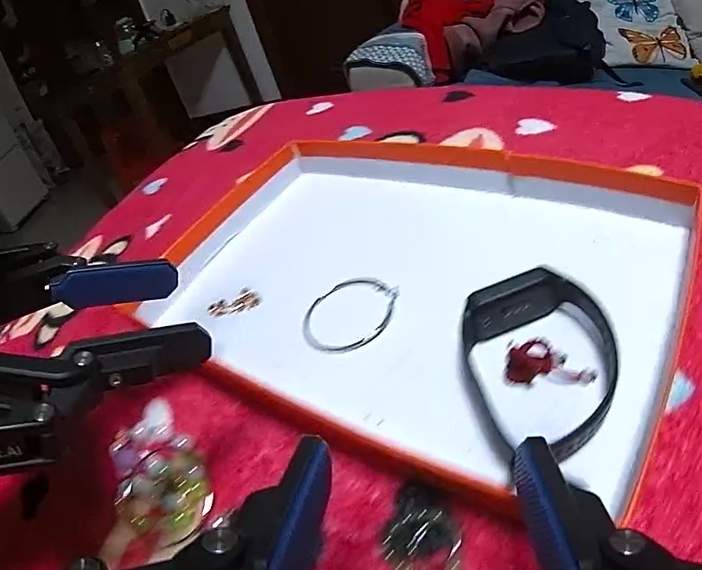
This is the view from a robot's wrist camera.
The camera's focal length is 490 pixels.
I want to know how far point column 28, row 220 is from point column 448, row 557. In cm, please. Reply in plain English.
About 467.8 centimetres, straight-line.
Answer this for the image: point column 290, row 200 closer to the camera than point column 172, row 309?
no
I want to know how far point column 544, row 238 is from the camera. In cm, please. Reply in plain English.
Somewhere near 24.7 centimetres.
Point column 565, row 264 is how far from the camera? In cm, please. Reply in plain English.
I'd estimate 22.8 centimetres.
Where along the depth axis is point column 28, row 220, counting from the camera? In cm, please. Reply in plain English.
About 366.4 centimetres.
